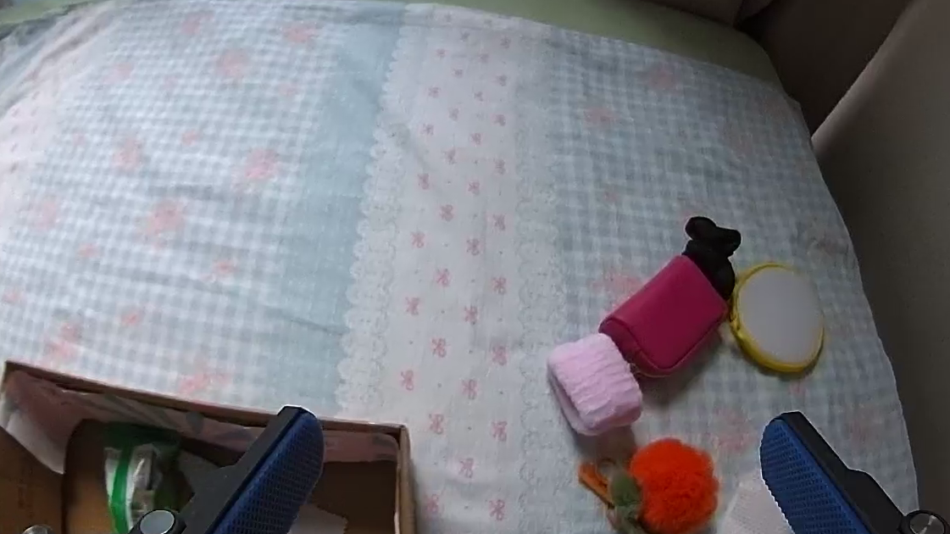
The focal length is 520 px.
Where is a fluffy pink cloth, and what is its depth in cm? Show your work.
Position in the image: (593, 383)
Edges: (575, 341), (613, 427)
Size in pixels = sqrt((613 - 575)**2 + (427 - 341)**2) = 94 px
Physical size ~ 7.0 cm
Distance = focal length * physical size / size in pixels = 520 * 7.0 / 94 = 38.7 cm
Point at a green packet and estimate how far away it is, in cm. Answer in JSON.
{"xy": [141, 456], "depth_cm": 26.7}
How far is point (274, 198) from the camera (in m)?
0.426
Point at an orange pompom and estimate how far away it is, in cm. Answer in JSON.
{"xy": [673, 475], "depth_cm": 33.1}
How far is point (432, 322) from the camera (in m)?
0.409
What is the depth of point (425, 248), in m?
0.437
